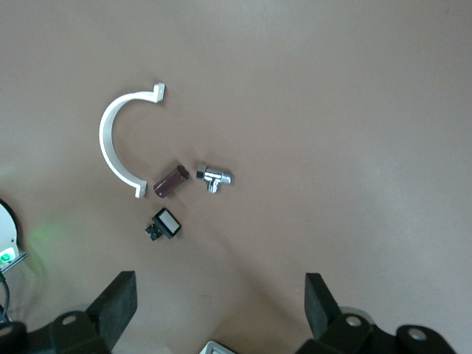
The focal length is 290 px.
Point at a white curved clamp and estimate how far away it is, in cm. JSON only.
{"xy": [156, 96], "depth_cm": 44.1}
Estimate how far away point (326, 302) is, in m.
0.118
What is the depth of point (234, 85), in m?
0.439
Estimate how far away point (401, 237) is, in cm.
47.1
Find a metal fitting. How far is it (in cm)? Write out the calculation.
Position in the image: (215, 177)
Endpoints: (209, 191), (216, 169)
Size in pixels = √((216 − 209)² + (191 − 169)²) = 23 px
Real size ≈ 3.9 cm
Distance = focal length × real size / size in pixels = 290 × 3.9 / 23 = 49.2 cm
